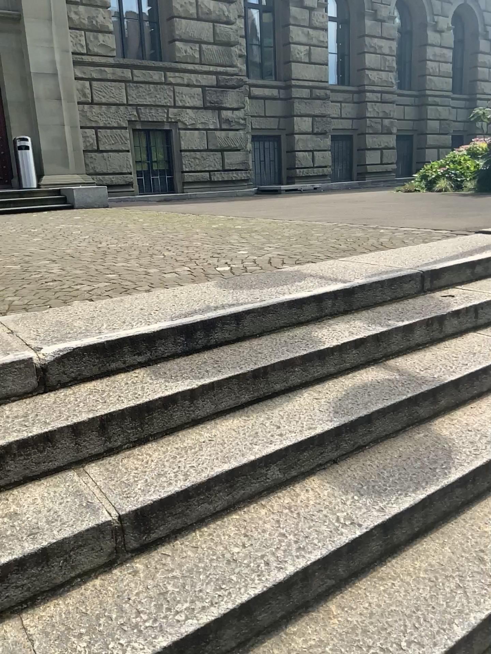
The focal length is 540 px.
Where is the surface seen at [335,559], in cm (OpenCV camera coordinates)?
(25, 68, 153)

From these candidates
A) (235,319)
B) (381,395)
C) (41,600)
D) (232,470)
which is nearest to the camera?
(41,600)

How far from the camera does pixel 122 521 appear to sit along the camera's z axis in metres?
1.49

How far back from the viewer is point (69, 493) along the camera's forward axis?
161 centimetres

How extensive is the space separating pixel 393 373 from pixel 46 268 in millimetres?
2381

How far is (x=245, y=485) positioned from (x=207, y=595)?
380mm

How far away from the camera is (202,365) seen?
2.16 metres

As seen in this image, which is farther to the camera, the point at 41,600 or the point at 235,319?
the point at 235,319

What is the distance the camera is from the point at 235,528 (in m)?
1.65

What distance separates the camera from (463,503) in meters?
1.80

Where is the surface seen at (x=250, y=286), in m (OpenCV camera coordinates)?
(0.03, -0.18, 2.88)

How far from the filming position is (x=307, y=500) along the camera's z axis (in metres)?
1.77

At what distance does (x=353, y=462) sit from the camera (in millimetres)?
1956

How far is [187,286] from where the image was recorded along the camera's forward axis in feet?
9.77

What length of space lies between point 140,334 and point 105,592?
99 cm

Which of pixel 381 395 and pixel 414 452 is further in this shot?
pixel 381 395

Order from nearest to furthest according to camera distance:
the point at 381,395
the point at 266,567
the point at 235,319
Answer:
1. the point at 266,567
2. the point at 381,395
3. the point at 235,319

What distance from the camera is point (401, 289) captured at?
301cm

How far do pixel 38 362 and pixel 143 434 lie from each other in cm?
47

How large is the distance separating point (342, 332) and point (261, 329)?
1.25 feet

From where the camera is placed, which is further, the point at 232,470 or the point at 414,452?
the point at 414,452

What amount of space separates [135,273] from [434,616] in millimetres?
2547

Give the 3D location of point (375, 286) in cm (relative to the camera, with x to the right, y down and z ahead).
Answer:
(72, -18, 296)
